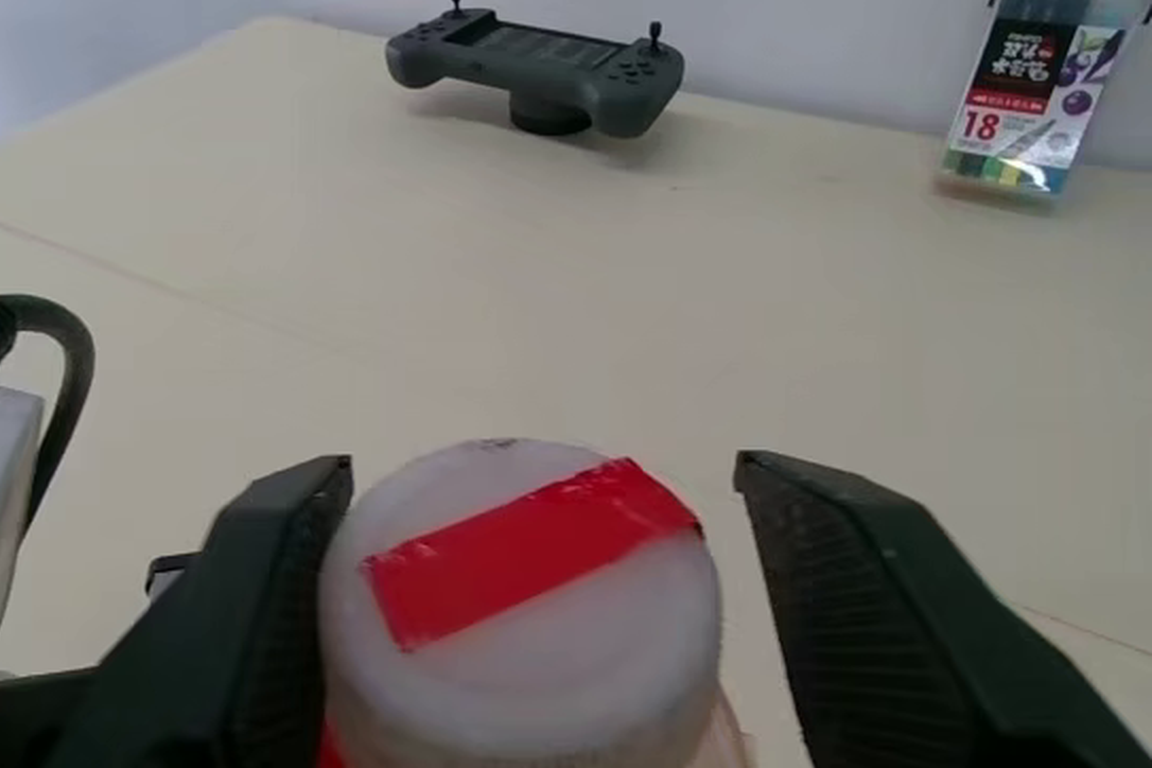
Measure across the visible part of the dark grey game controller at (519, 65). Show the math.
Actual span ~ 20.8 cm
Endpoints: (387, 43), (675, 92)
Span in pixels = sqrt((675 - 387)**2 + (92 - 43)**2) = 292 px
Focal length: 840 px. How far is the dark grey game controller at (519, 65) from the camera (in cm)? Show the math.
Distance from the camera = focal length * actual span / span in pixels = 840 * 20.8 / 292 = 59.8 cm
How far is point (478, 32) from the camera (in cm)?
60.4
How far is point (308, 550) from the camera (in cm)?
7.9
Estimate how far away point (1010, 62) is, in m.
0.470
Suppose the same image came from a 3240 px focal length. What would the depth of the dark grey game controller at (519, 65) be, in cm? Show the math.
Distance from the camera = focal length * actual span / span in pixels = 3240 * 20.8 / 292 = 230.8 cm
